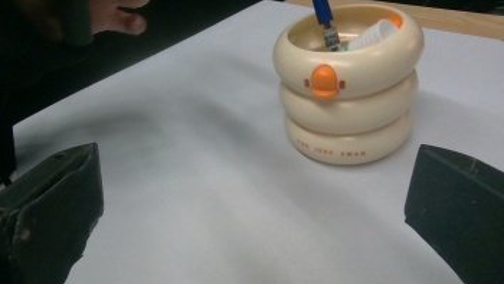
Quick one: depth of the orange duck beak, in centimeters? Number only.
20.0
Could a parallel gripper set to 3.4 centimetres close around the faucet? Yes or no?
faucet not visible
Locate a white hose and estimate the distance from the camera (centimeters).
not in view
Where in the image do you see the holder, and how far from the camera (in centimeters)?
(x=350, y=87), 19.9 centimetres
